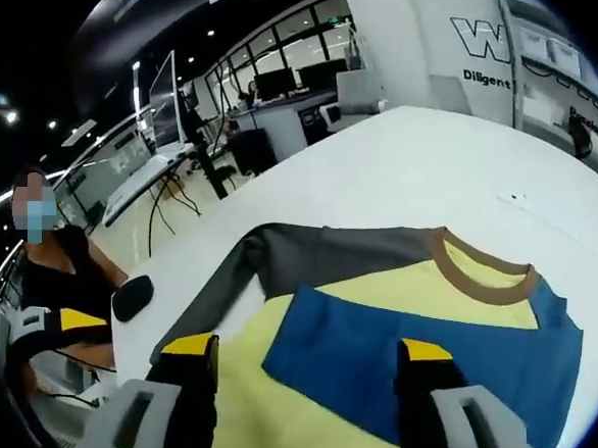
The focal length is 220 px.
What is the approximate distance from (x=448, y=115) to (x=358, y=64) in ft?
5.699

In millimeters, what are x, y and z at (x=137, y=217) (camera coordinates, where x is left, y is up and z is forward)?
(2790, 172, 2950)

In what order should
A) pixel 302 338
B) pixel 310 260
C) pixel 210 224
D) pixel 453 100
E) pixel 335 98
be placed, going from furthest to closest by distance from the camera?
pixel 335 98 > pixel 453 100 > pixel 210 224 > pixel 310 260 > pixel 302 338

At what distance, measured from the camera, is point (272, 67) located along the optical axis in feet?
11.508

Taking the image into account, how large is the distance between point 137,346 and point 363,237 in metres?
0.337

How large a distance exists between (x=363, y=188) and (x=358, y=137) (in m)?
0.272

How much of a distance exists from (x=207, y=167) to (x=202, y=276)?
0.469 meters

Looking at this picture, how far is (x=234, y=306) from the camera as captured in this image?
21.7cm

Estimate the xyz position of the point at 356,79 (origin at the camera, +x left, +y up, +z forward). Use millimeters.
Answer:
(-548, 1430, 1700)

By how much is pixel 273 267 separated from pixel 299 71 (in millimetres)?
3849

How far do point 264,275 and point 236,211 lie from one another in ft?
0.627

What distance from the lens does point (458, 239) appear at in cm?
19.1

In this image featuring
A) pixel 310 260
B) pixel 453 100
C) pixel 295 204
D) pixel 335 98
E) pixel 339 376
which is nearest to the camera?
pixel 339 376

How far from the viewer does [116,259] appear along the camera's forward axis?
205.0 centimetres

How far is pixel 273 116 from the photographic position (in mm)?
1957

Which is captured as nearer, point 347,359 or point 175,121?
point 347,359

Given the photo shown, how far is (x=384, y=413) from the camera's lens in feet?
0.320

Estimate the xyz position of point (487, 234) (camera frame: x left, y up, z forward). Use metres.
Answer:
(-0.229, -0.006, 0.187)

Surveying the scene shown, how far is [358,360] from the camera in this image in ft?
0.450

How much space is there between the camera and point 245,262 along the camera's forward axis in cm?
25.5

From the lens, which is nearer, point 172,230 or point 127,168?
point 172,230

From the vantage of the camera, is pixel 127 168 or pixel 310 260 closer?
pixel 310 260

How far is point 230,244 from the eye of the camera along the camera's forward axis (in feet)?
1.016
